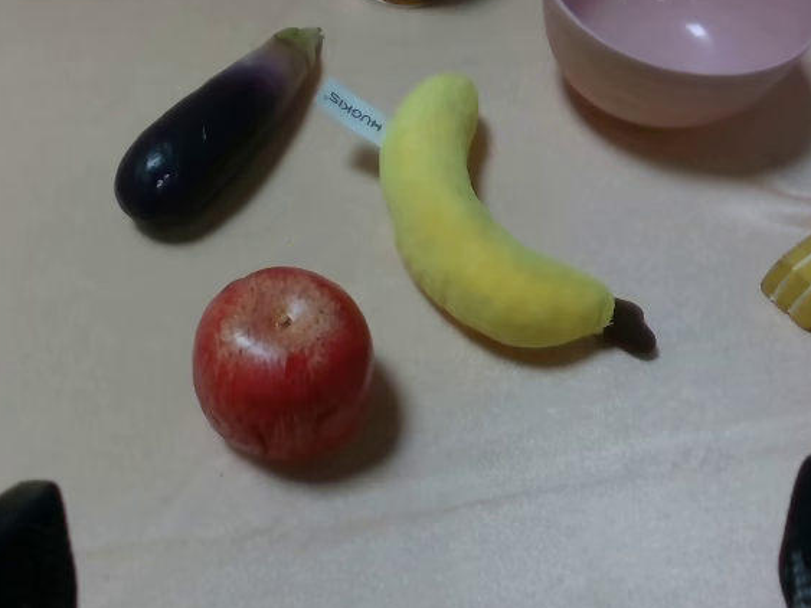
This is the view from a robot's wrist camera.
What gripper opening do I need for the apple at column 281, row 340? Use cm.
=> 6.9 cm
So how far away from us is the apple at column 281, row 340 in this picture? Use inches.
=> 13.0 in
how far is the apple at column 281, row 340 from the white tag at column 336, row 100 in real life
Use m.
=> 0.162 m
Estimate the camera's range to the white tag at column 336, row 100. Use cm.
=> 44.0 cm
